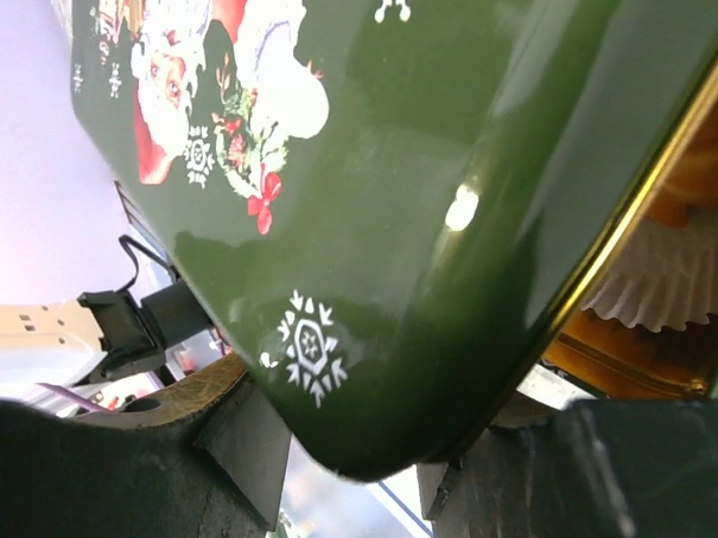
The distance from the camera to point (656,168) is 0.054 m.
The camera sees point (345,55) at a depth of 0.069 m.
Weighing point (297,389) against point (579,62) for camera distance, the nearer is point (579,62).
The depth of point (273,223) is 0.084 m.
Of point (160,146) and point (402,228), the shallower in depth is point (402,228).
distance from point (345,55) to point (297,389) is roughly 0.054 m
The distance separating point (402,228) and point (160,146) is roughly 0.081 m.
